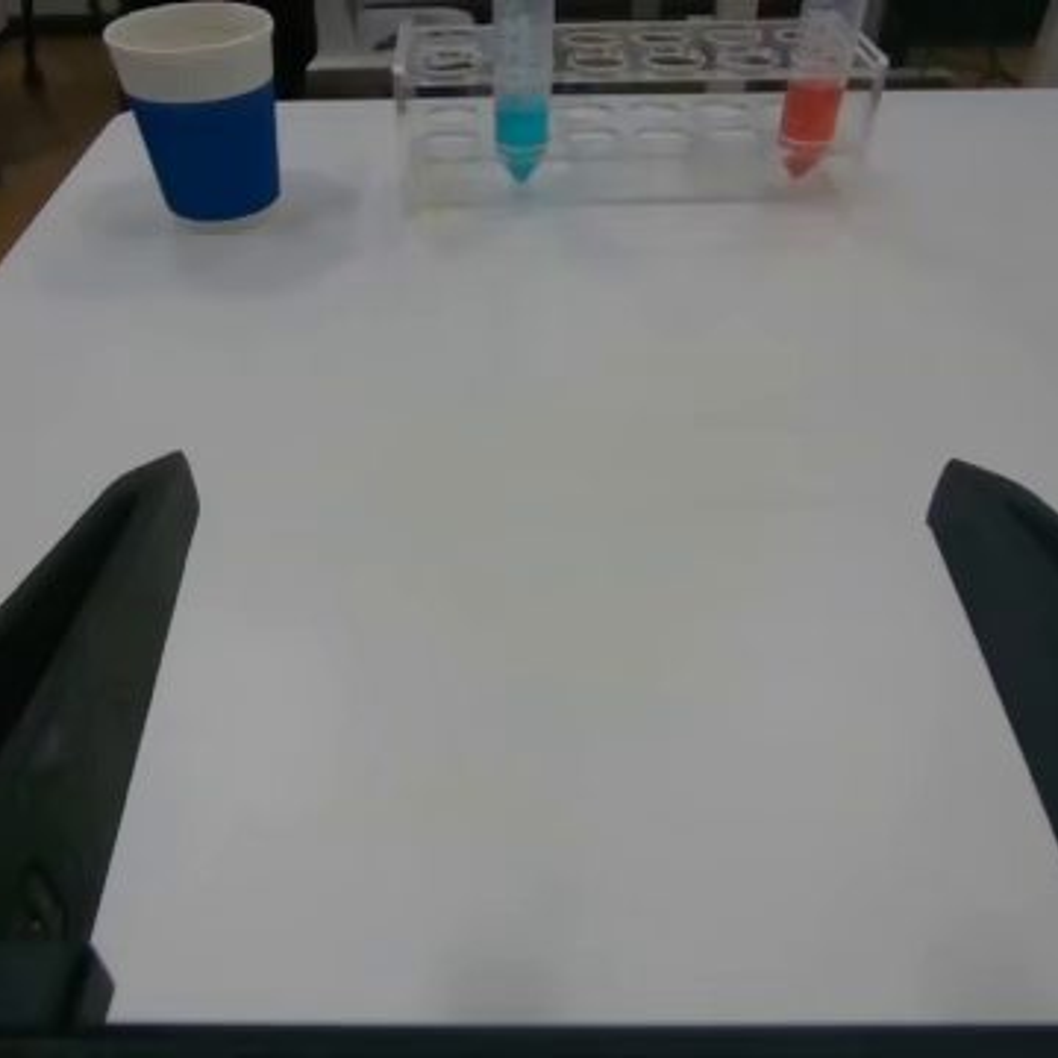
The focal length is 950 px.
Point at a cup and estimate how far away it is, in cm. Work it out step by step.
Position in the image: (189, 48)
Edges: (137, 116), (275, 110)
Size in the image = sqrt((275 - 137)^2 + (116 - 110)^2) = 138 px
Physical size ≈ 6.4 cm
Depth = focal length * physical size / size in the image = 950 * 6.4 / 138 = 44.1 cm
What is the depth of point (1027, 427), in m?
0.36
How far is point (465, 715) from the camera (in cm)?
26.9
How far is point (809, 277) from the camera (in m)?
0.44
